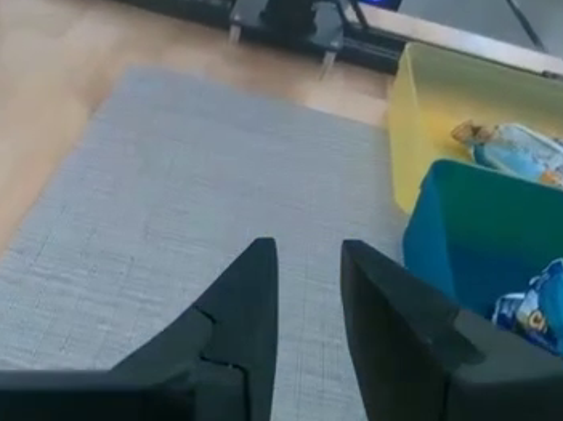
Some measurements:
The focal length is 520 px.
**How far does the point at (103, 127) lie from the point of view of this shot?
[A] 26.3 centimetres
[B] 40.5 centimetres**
B

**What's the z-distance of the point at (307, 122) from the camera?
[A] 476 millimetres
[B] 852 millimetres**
A

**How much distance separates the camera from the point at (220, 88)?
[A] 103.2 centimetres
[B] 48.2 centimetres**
B

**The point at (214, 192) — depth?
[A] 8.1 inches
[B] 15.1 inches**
B

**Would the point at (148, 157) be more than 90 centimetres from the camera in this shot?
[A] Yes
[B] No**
B

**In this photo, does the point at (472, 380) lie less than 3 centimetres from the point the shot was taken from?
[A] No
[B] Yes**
A

